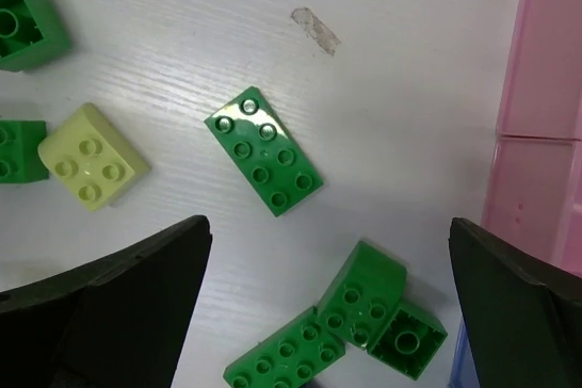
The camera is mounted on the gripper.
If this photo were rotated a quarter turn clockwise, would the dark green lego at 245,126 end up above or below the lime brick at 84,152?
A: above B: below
B
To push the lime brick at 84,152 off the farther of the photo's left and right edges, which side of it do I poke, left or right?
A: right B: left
B
